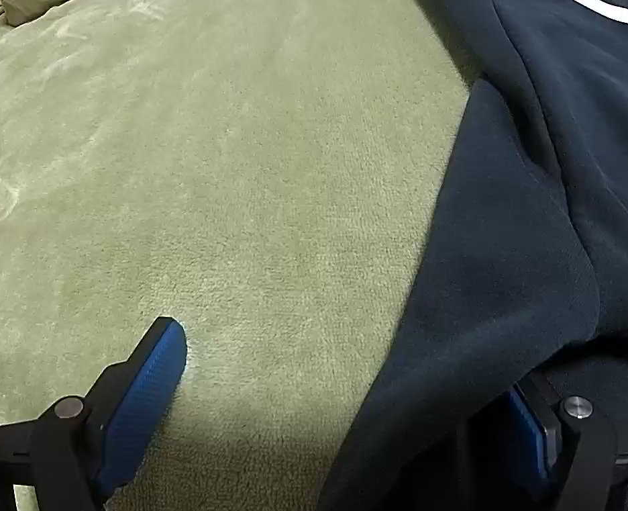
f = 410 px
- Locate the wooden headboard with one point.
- I can't tell, because I don't see any wooden headboard.
